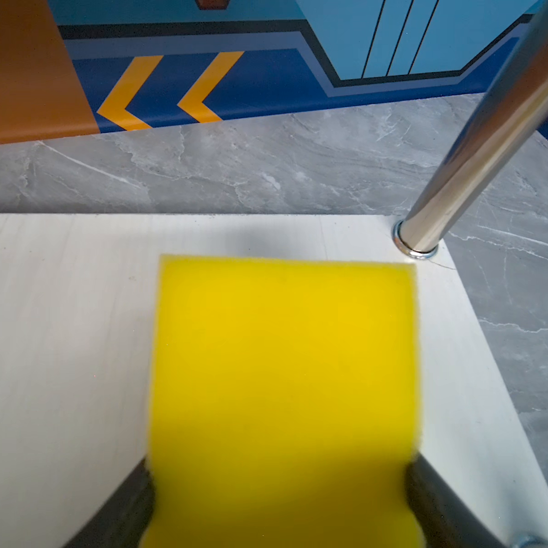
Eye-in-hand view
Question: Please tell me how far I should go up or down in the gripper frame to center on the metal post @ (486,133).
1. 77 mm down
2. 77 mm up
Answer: 2. 77 mm up

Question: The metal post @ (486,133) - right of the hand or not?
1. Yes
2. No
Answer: 1. Yes

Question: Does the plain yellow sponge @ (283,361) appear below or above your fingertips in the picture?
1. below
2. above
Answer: 2. above

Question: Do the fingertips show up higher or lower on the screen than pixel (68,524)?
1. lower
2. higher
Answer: 2. higher

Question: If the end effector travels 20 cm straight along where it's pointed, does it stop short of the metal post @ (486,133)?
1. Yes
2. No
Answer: 2. No

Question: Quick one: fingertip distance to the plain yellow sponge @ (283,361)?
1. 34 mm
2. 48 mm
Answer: 1. 34 mm

